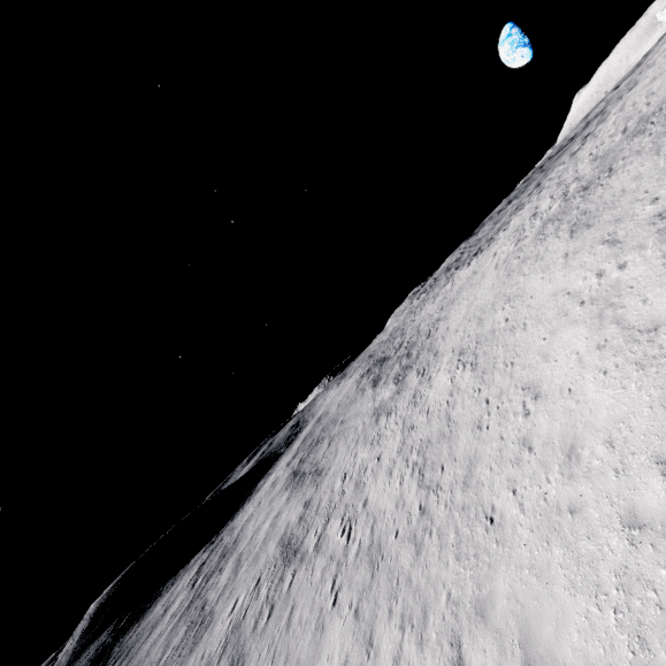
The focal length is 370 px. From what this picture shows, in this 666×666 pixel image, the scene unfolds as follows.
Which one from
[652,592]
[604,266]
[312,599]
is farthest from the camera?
[312,599]

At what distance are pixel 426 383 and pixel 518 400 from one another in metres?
11.2

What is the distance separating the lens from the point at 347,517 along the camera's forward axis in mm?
20100

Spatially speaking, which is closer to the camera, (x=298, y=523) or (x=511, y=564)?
(x=511, y=564)

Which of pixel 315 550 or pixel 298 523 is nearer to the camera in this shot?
pixel 315 550

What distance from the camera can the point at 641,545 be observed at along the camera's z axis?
19.2 ft

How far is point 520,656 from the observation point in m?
6.79

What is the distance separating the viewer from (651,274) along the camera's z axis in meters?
9.08

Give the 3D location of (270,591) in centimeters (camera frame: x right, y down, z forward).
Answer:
(-391, 1633, 2301)

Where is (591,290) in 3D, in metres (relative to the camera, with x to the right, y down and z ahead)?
(7.91, -1.29, 11.37)

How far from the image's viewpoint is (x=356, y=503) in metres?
20.3

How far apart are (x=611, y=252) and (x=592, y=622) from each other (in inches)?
399

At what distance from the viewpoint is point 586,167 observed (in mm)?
20362

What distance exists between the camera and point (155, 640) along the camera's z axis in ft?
131

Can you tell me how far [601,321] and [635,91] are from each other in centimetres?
1963

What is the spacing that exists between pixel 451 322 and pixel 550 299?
45.4 feet

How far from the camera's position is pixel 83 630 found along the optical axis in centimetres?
6894

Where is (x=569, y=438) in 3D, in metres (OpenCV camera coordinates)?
(5.51, 2.47, 8.62)

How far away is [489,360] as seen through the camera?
15920 millimetres

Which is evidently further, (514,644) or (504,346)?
(504,346)

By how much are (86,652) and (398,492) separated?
7833 cm

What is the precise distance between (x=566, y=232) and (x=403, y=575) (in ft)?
50.5

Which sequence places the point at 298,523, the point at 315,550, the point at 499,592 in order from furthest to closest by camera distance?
the point at 298,523 > the point at 315,550 > the point at 499,592
